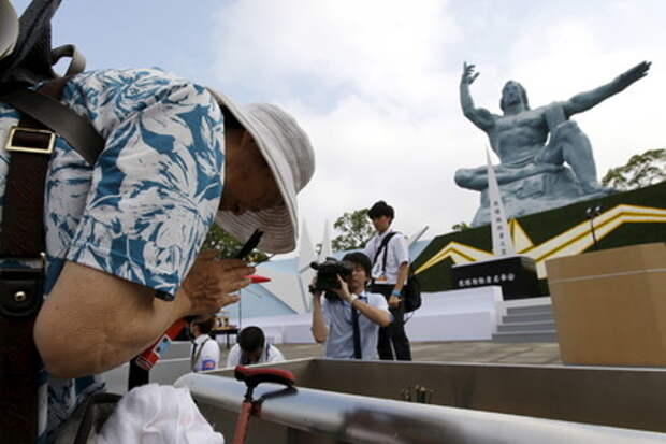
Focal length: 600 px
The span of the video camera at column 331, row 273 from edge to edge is 22 centimetres.
